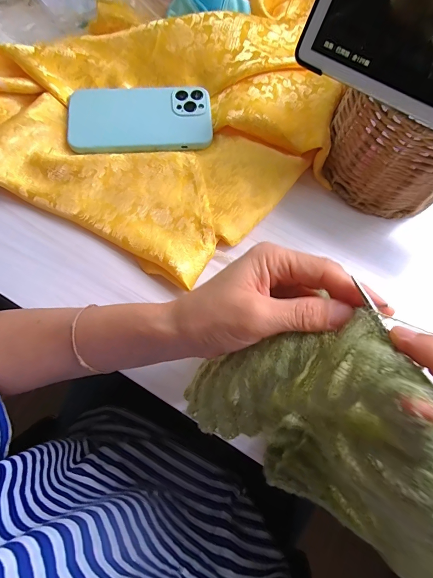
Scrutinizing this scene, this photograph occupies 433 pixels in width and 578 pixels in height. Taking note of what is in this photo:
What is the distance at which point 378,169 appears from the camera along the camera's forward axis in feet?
0.977

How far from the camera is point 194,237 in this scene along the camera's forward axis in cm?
31.3

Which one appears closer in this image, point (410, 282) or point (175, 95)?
point (175, 95)

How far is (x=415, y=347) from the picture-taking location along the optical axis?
0.143 m

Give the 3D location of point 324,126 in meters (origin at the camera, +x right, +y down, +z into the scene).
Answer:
(0.115, -0.173, 0.329)

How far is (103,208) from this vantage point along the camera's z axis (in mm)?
321

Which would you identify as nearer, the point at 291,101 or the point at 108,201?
the point at 108,201

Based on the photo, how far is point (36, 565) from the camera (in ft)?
0.702

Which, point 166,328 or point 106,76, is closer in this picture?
point 166,328

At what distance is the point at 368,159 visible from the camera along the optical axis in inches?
11.84

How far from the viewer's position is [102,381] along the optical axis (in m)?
0.631

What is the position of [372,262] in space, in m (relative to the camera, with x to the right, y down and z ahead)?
(0.217, -0.037, 0.430)

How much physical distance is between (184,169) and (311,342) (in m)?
0.251

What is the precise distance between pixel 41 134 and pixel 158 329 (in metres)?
0.284

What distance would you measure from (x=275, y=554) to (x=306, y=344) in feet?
1.109

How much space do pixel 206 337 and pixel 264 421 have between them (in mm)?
101

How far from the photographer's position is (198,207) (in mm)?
325

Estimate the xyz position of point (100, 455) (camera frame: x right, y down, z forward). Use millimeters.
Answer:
(-151, 216, 402)

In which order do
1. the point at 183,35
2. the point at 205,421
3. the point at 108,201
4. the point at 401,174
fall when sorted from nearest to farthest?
1. the point at 205,421
2. the point at 401,174
3. the point at 108,201
4. the point at 183,35

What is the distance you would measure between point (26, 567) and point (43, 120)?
1.329ft

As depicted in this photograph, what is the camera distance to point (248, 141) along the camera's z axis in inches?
13.76

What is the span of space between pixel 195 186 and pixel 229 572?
16.91 inches

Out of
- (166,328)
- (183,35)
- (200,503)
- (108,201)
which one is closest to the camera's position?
(166,328)
